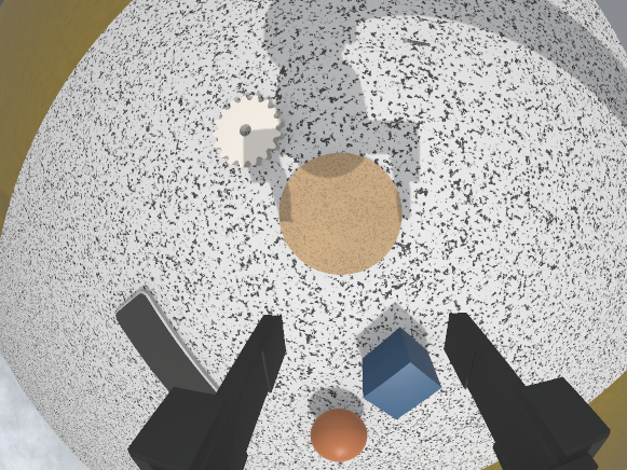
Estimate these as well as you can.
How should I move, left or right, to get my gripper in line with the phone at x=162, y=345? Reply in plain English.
The phone at x=162, y=345? left.

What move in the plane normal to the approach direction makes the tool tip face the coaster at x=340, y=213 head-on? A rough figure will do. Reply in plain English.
Adjust 0.01 m left and 0.04 m up.

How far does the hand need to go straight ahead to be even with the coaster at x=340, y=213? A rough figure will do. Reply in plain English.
Still 0.10 m.

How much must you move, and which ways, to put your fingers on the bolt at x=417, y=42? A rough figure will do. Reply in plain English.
0.04 m right, 0.19 m up and 0.10 m forward to reach the bolt at x=417, y=42.

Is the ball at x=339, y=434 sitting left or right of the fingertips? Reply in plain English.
I'd say left.

